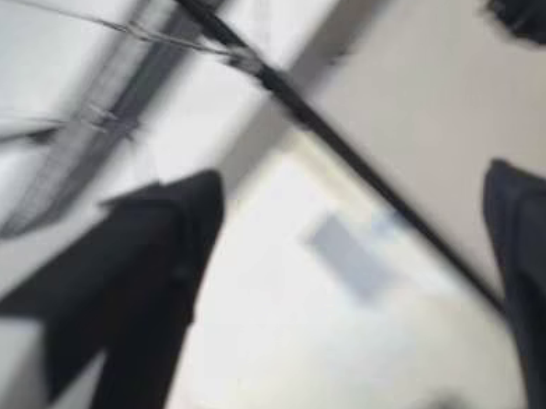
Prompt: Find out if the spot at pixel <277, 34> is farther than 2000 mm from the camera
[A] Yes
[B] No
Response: [B]

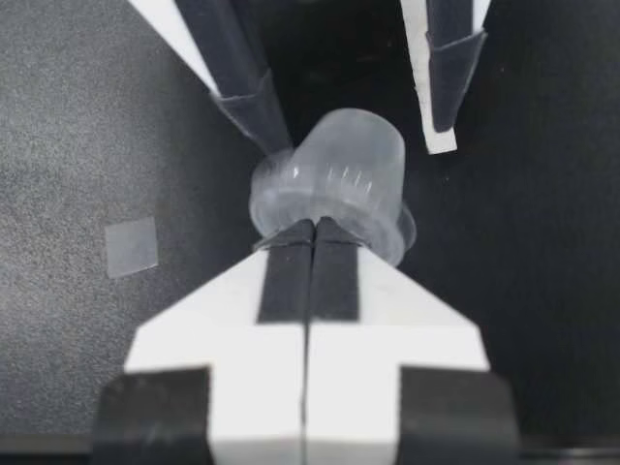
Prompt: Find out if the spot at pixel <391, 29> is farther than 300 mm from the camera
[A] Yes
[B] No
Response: [B]

